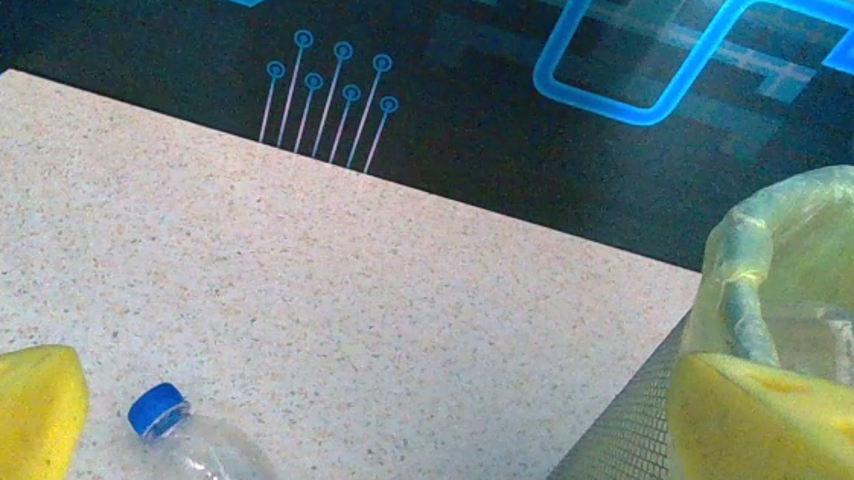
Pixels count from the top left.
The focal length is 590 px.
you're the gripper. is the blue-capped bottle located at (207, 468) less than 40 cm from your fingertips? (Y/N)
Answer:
Y
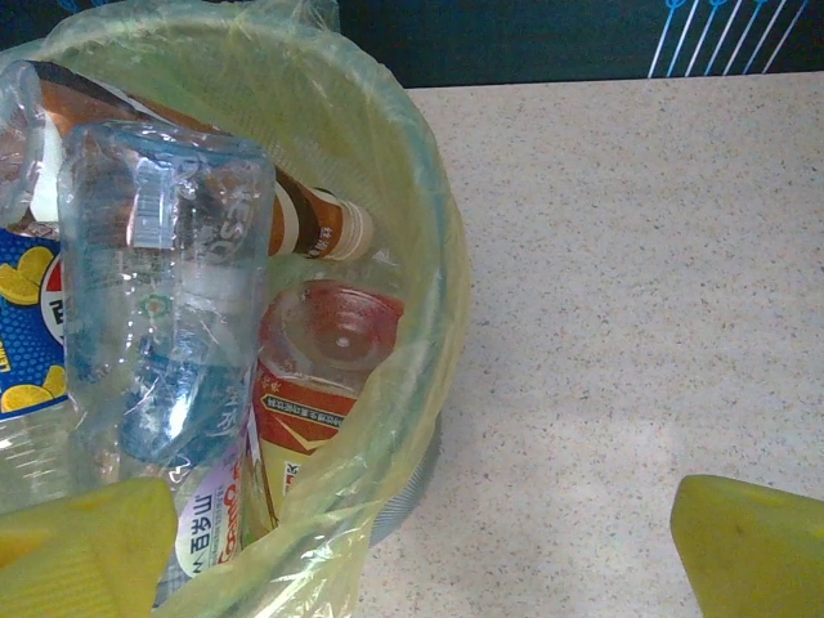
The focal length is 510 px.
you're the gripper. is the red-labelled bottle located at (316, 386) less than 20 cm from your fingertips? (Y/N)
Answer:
Y
